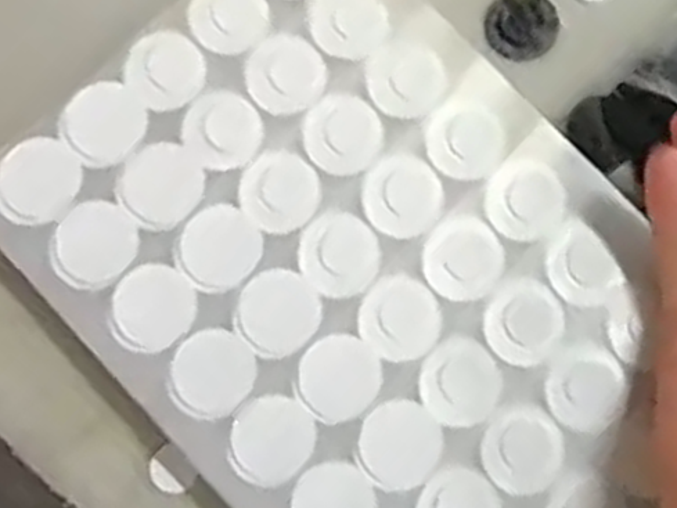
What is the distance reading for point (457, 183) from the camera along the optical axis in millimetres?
361

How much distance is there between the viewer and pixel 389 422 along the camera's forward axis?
350mm

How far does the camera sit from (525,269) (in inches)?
14.01

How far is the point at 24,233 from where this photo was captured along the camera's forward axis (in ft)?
1.190

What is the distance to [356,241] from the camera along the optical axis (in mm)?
359

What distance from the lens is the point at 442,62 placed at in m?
0.367

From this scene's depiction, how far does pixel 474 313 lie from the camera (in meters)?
0.354

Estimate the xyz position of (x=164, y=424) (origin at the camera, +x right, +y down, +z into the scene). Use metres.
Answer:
(-0.056, 0.055, 0.352)

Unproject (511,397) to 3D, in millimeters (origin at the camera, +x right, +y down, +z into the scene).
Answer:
(57, 47, 350)

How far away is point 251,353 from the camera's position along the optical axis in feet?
1.160

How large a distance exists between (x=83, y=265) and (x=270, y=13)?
106mm

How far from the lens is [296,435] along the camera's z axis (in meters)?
0.351

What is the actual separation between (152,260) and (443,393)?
0.345ft

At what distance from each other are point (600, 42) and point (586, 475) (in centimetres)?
15.5

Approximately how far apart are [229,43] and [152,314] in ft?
0.313

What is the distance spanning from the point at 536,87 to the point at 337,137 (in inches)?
3.04

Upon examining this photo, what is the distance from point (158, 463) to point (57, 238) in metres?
0.083

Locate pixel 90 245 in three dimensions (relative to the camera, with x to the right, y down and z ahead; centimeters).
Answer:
(-8.2, -0.3, 36.1)

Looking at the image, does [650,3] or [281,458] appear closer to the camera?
[281,458]
